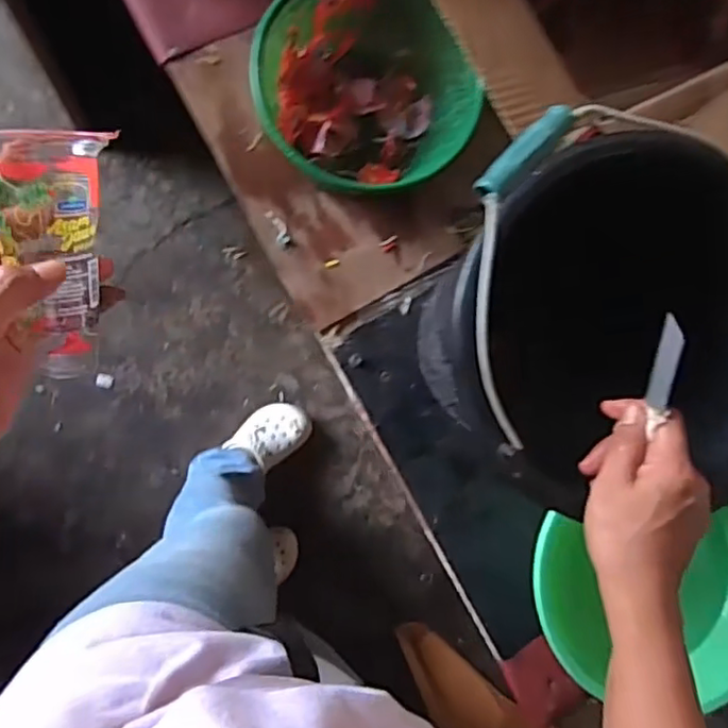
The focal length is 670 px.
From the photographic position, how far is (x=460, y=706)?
1087 millimetres

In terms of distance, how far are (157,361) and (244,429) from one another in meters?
0.22

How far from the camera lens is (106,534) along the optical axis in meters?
1.28

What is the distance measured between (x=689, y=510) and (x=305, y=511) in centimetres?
99.0

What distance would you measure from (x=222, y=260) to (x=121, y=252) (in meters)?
0.19

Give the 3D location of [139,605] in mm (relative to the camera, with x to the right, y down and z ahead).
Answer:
(-169, 181, 499)

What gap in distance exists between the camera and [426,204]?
0.68 meters

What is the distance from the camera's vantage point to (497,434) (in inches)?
17.55

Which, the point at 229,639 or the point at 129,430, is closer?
the point at 229,639

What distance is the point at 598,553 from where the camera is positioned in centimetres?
43.2

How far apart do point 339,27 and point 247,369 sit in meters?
0.77

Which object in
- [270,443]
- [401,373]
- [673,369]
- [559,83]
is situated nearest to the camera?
[673,369]

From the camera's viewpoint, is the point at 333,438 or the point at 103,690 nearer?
the point at 103,690

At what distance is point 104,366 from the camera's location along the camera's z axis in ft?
4.08

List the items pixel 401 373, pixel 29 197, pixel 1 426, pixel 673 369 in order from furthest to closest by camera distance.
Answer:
pixel 401 373
pixel 673 369
pixel 1 426
pixel 29 197

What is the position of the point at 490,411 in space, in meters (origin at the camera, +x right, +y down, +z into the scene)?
(0.082, 0.031, 0.441)

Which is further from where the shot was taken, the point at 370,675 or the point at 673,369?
the point at 370,675

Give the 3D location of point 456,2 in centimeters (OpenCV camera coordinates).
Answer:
(7.0, -27.5, 50.5)

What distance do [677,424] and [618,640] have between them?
0.450 feet

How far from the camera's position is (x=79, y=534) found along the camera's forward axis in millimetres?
1263

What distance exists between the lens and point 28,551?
123.4 centimetres

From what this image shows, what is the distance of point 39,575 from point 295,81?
3.475 feet

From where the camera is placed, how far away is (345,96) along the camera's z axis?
644mm
